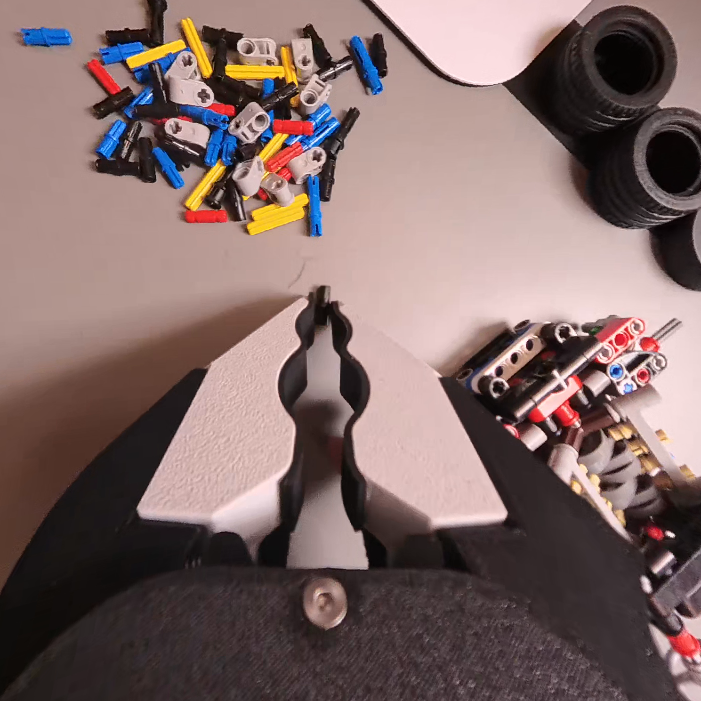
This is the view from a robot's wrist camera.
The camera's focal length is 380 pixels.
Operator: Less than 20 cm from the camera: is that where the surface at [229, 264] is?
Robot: yes
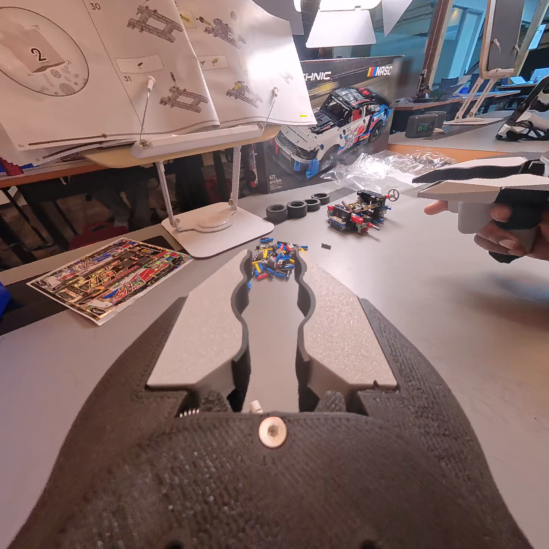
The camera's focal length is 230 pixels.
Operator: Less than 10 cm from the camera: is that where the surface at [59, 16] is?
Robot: no
